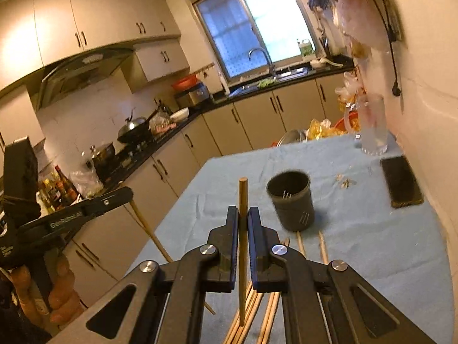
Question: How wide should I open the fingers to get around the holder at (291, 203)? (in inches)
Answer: Roughly 2.8 in

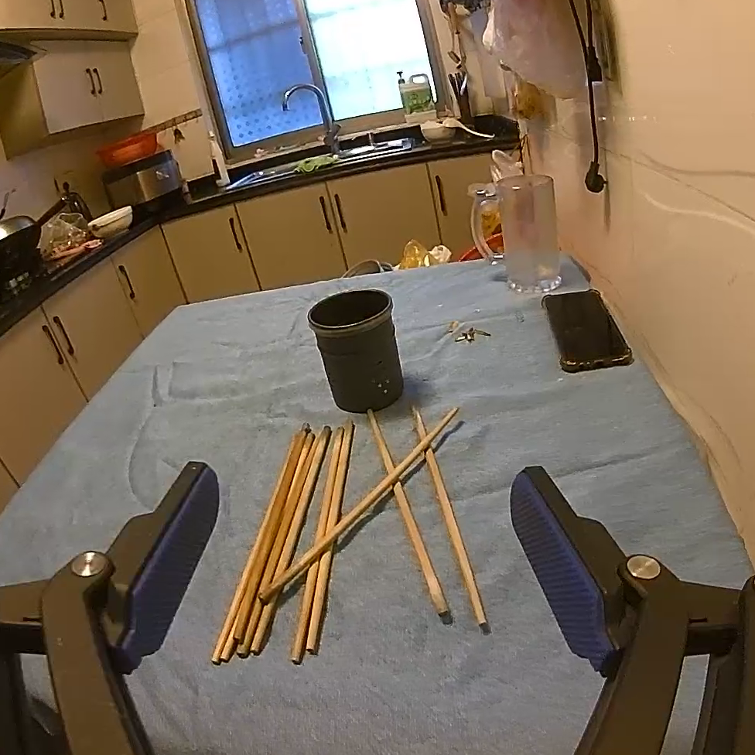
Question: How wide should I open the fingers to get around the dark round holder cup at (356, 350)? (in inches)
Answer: Roughly 2.8 in

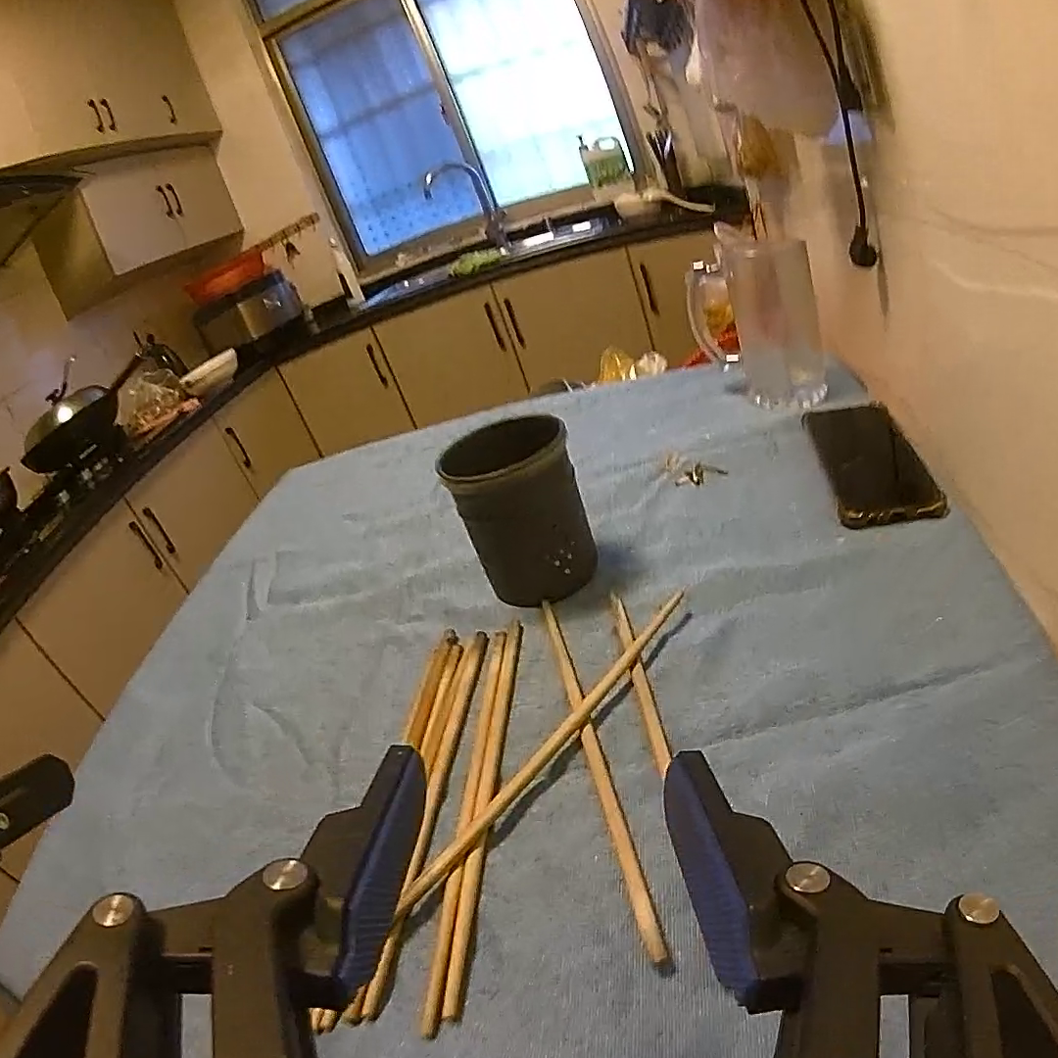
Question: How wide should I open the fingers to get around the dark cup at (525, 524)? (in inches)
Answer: Roughly 2.8 in

